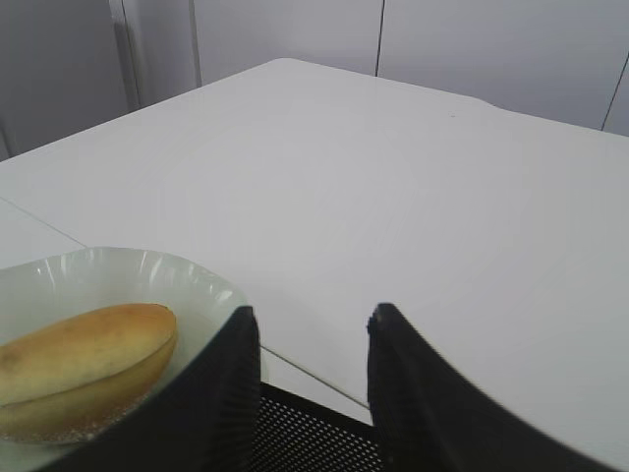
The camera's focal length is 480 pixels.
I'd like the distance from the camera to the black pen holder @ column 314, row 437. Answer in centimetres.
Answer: 20 cm
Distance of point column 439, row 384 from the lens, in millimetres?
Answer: 81 mm
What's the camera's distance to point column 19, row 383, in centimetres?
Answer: 25 cm
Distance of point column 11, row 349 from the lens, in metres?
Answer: 0.27 m
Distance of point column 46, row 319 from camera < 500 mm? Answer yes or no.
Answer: Yes
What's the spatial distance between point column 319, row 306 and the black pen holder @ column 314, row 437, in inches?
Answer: 8 in
